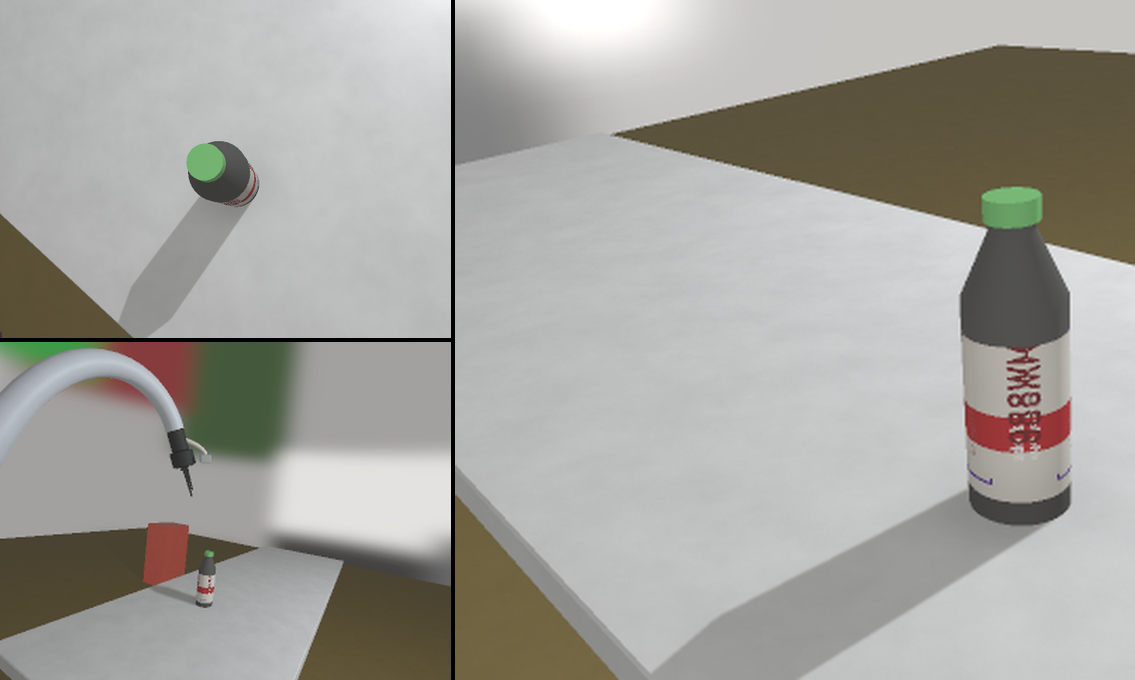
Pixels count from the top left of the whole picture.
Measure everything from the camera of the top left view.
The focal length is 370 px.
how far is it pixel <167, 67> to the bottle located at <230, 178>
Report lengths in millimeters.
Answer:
252 millimeters
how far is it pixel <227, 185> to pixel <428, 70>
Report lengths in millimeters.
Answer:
306 millimeters
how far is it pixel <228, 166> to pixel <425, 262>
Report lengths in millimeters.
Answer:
274 millimeters
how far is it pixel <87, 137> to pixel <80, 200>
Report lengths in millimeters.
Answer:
89 millimeters
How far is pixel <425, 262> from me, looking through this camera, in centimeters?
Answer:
42.2 centimeters
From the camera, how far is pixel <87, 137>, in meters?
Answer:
0.517 meters
